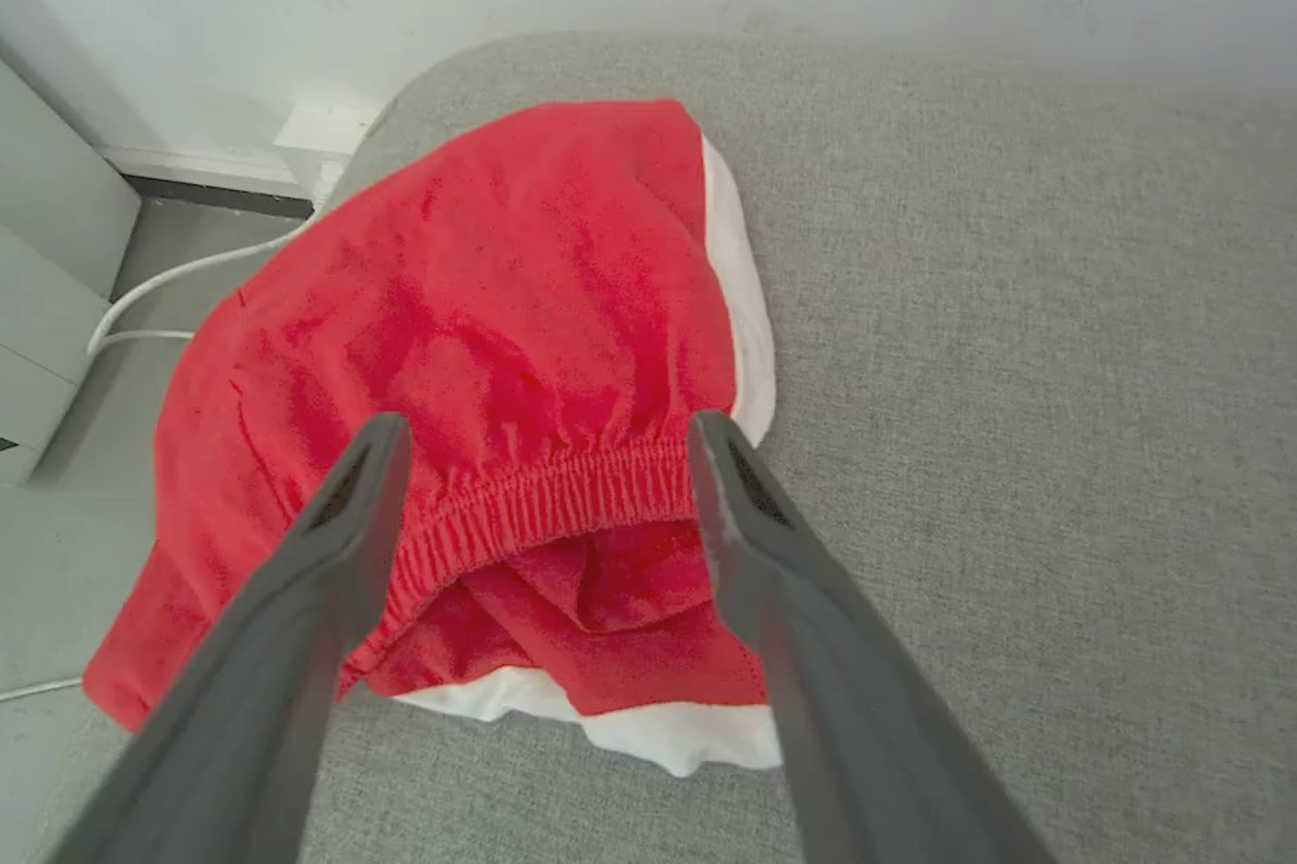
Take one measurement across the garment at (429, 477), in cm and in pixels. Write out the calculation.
Real size ≈ 17.6 cm
Edge pixels: (427, 155), (431, 709)
Size in pixels = √((431 − 427)² + (709 − 155)²) = 554 px
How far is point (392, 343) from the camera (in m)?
0.198
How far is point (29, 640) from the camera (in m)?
0.638
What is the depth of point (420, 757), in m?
0.183
